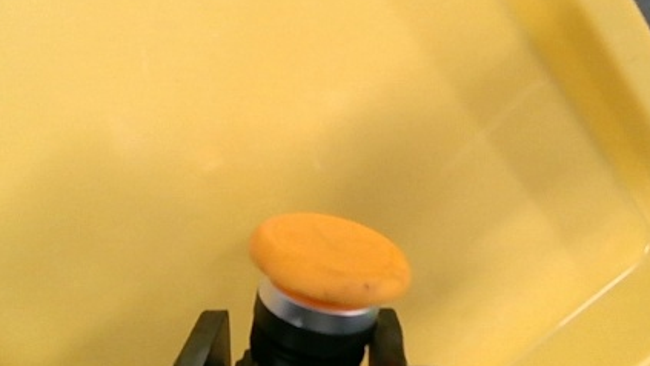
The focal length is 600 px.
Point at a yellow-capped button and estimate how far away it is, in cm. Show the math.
Location: (331, 262)
Opposite edges: (249, 242), (410, 282)
Size in pixels = sqrt((410 - 249)**2 + (282 - 242)**2) = 166 px
Physical size ~ 4.0 cm
Distance = focal length * physical size / size in pixels = 600 * 4.0 / 166 = 14.5 cm
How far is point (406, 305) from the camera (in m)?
0.217
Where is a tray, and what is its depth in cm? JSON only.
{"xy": [212, 2], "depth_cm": 18.2}
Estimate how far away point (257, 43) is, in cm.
18.7
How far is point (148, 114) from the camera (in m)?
0.186
